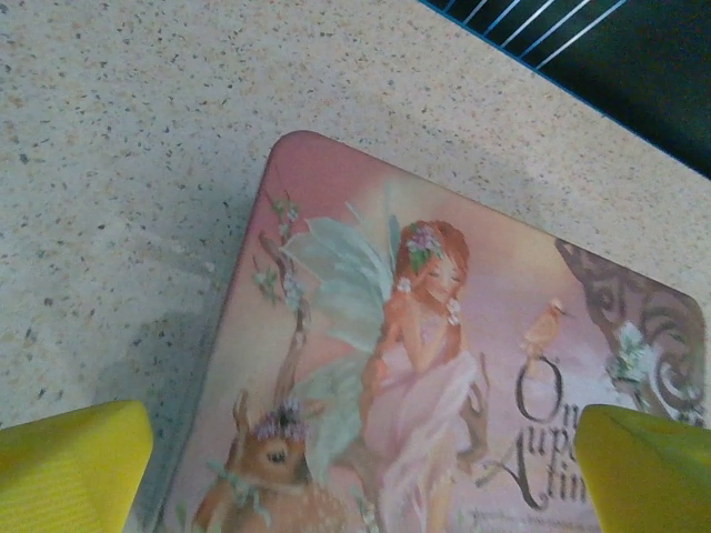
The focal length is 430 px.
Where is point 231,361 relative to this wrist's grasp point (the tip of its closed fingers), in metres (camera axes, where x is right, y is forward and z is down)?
(-0.040, 0.042, -0.004)

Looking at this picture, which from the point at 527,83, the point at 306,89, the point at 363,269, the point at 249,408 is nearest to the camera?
the point at 249,408

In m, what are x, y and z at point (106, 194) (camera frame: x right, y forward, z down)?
(-0.120, 0.207, -0.034)

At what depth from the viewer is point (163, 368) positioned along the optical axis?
0.670ft

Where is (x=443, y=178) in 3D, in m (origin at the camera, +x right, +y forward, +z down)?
(0.058, 0.286, -0.058)

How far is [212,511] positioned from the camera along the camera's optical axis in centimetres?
12.6

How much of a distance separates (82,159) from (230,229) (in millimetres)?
76

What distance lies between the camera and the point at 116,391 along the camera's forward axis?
19.5 cm

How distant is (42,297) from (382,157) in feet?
0.635

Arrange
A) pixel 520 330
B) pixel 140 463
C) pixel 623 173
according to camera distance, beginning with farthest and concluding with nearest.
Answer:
pixel 623 173 → pixel 520 330 → pixel 140 463

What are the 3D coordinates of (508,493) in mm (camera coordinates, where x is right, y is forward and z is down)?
(60, 168, 89)

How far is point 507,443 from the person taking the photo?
17.2cm

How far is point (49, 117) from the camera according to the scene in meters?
0.203

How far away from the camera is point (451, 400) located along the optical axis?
164 millimetres

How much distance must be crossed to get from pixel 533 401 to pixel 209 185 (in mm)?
186

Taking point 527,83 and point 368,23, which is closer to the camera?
point 368,23

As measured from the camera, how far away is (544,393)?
7.19 inches

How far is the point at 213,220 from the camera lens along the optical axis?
22.4 cm

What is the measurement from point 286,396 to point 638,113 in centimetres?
40.5

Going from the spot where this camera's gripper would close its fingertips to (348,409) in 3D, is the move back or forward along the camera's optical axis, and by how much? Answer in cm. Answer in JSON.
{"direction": "forward", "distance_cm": 5.4}

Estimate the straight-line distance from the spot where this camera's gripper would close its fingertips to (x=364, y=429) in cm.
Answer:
6.0

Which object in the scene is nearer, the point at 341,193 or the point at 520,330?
the point at 341,193

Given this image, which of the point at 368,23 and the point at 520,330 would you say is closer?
the point at 520,330

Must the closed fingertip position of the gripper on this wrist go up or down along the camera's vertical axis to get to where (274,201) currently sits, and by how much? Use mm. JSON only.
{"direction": "up", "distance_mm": 56}

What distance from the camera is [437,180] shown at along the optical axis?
0.284m

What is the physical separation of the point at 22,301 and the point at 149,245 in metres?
0.057

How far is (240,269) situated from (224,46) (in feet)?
0.542
